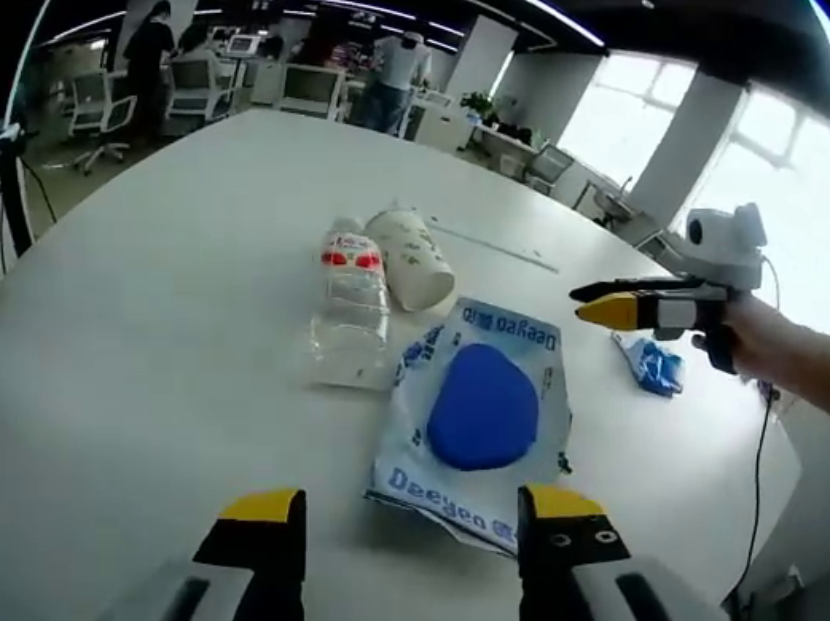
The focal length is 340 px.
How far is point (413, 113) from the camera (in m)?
2.535
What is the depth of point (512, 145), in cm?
302.3
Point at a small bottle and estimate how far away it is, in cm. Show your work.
Position in the image: (351, 316)
Endpoints: (319, 304), (387, 304)
Size in the image = 387 − 319 = 68 px
True size ≈ 4.6 cm
Distance from the camera = focal length × true size ÷ size in the image = 340 × 4.6 ÷ 68 = 23.0 cm
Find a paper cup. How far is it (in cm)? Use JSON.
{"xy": [419, 274], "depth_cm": 27.4}
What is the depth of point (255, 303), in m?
0.249
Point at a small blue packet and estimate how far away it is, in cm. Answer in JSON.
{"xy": [655, 367], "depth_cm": 39.4}
